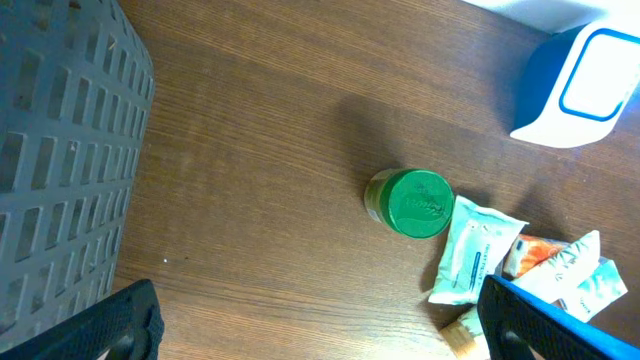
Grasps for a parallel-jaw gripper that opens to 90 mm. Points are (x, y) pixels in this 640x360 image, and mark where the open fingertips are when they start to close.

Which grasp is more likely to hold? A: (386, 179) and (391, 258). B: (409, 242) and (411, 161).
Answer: B

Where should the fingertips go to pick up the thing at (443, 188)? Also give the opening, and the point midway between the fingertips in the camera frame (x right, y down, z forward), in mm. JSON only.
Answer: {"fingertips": [[400, 244], [419, 160]], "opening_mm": 85, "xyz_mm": [89, 22, 326]}

